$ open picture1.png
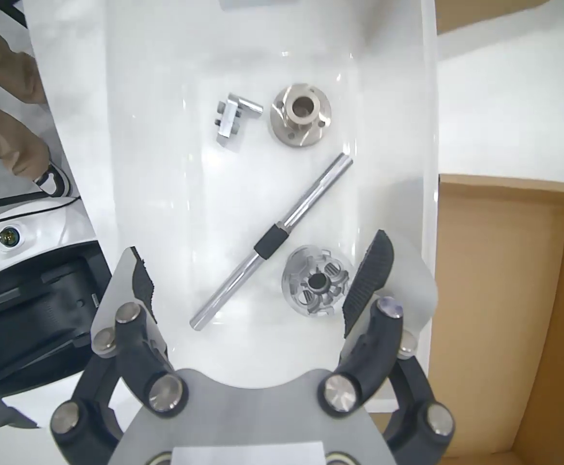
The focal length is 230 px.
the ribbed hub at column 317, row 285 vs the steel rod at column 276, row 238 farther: steel rod
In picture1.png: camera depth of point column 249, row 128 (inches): 9.0
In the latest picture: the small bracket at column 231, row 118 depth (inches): 8.5
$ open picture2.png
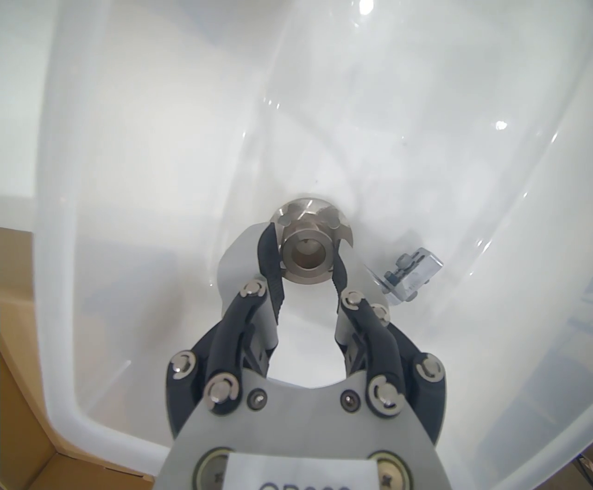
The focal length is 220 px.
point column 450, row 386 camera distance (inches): 7.6
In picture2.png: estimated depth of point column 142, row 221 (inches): 5.8
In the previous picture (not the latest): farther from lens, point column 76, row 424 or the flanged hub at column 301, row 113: flanged hub at column 301, row 113
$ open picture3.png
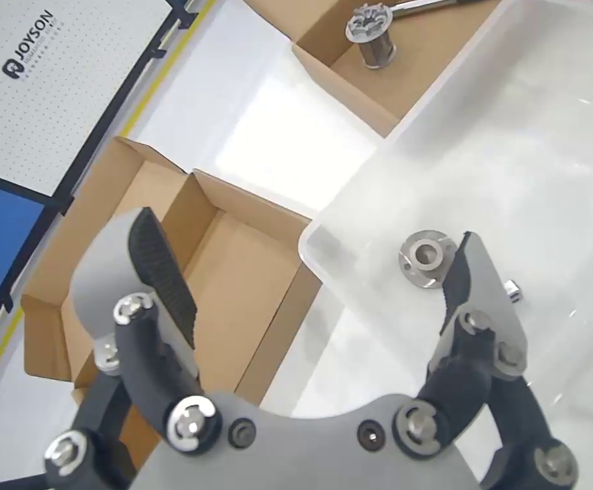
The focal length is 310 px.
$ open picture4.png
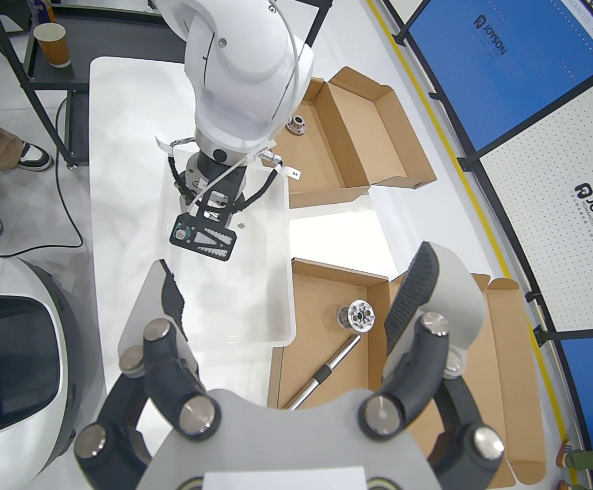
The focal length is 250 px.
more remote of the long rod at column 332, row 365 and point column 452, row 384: long rod at column 332, row 365
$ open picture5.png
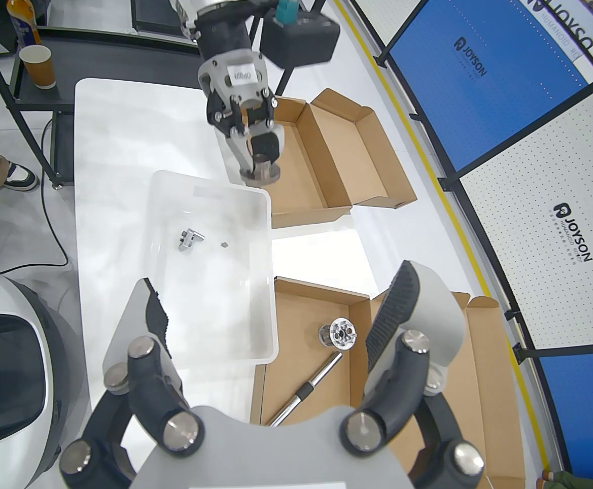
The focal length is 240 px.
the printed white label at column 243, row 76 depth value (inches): 10.3
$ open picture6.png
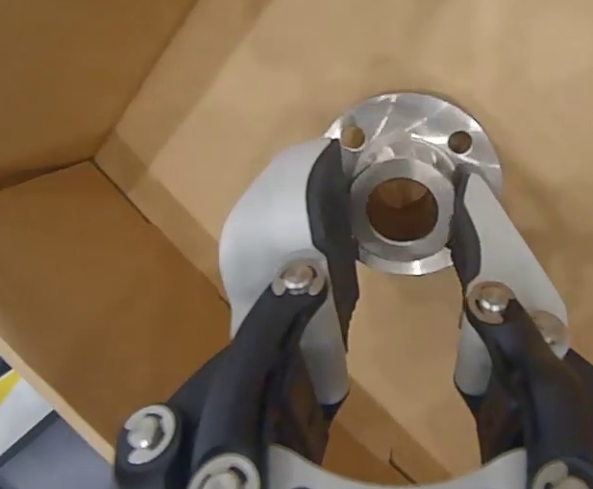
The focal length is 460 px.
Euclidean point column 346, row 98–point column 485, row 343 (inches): 3.5
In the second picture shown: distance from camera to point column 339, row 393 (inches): 2.4
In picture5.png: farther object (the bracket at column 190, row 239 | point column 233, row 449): bracket at column 190, row 239
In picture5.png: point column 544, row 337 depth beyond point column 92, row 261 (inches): 48.8
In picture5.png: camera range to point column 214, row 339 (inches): 15.8
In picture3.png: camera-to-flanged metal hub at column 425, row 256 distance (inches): 11.6
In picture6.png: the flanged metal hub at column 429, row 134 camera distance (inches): 5.1
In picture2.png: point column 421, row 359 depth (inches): 2.8
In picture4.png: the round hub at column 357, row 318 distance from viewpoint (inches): 17.8
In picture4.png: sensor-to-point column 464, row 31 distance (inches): 68.3
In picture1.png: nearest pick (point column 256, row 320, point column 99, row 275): point column 256, row 320
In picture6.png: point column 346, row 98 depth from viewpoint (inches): 5.6
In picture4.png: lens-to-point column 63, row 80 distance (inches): 24.0
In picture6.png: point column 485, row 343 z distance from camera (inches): 3.3
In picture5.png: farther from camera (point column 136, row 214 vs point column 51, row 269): point column 51, row 269
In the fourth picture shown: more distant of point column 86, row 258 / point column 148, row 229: point column 86, row 258
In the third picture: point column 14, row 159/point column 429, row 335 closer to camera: point column 429, row 335
